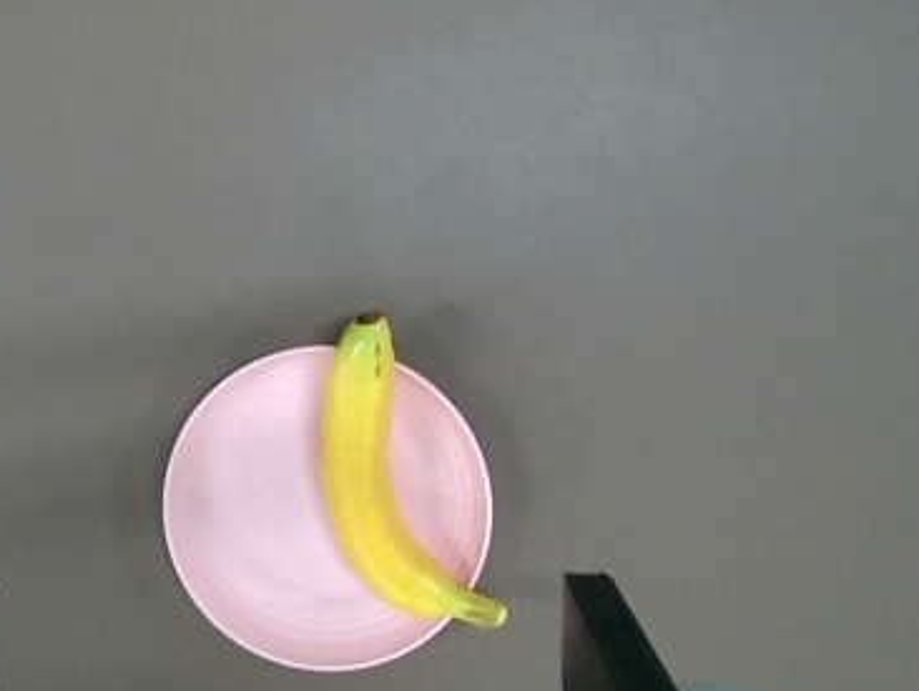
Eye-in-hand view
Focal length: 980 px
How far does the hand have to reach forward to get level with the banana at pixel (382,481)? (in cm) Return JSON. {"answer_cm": 40.1}
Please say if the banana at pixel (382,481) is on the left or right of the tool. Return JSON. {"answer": "right"}
